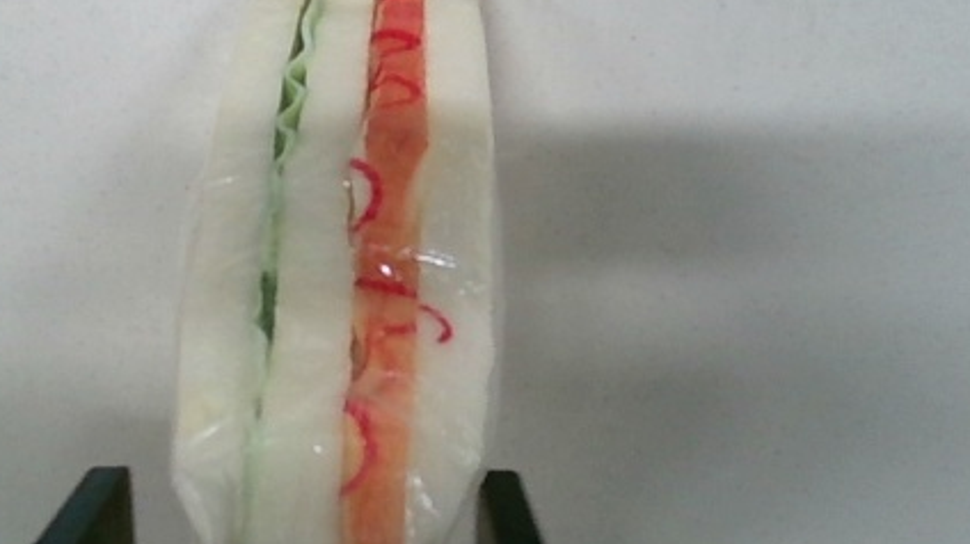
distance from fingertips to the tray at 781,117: 5.1 inches
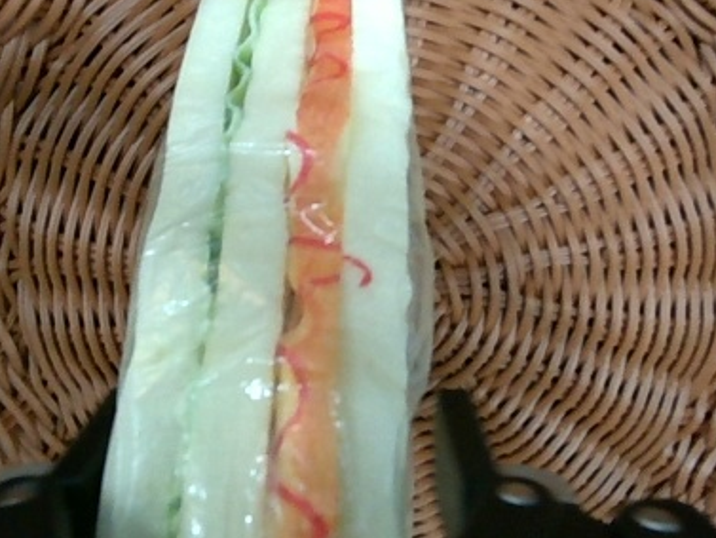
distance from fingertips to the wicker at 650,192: 4.5 inches
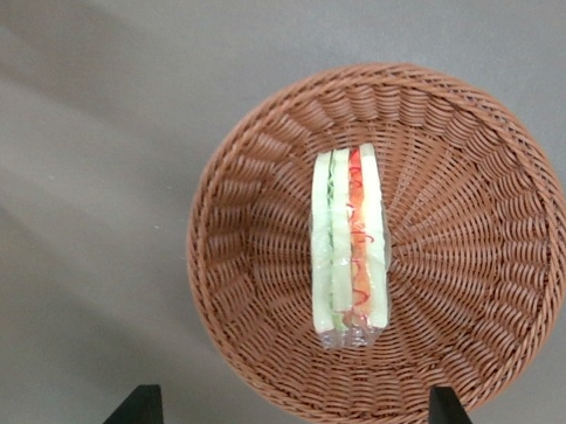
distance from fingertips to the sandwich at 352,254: 5.8 inches
